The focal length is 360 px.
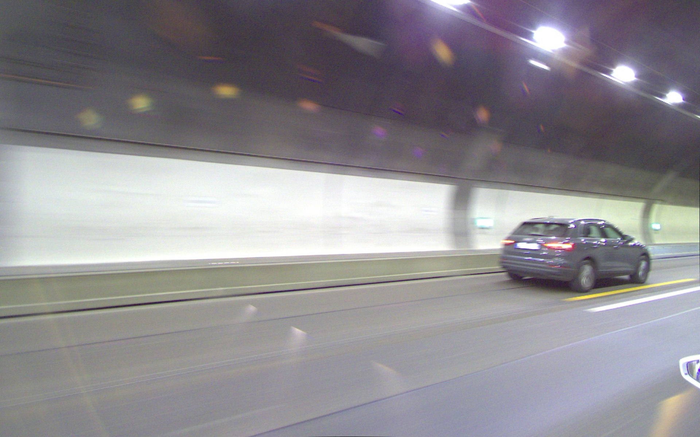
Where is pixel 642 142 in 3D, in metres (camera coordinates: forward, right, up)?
(21.30, 17.21, 4.49)

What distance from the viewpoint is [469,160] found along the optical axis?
16.4 meters

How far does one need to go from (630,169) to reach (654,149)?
1631mm

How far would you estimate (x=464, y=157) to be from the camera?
16.2 m

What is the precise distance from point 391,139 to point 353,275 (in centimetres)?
752

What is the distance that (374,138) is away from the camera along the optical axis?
44.5ft

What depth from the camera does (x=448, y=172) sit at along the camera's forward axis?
1626 cm

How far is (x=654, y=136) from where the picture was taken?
828 inches

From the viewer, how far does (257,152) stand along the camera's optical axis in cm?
1178

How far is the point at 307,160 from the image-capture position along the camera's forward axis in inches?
504

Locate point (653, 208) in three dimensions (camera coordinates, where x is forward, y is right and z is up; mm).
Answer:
(27965, 23448, 940)

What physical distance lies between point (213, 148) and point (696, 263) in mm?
18661

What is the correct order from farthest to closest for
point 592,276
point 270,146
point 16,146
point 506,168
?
point 506,168 → point 270,146 → point 16,146 → point 592,276

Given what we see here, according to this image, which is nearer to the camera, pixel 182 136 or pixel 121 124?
pixel 121 124

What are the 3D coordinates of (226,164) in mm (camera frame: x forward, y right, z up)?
(11499, -4033, 1740)

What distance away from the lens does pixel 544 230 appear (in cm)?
717

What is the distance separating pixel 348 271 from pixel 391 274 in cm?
118

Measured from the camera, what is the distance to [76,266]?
9.24m

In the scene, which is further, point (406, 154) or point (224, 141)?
point (406, 154)

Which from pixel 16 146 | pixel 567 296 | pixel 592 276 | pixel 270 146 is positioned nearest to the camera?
pixel 567 296

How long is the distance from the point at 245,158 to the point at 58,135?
4772mm

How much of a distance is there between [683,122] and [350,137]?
20530 mm

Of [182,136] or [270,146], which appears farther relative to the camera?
[270,146]
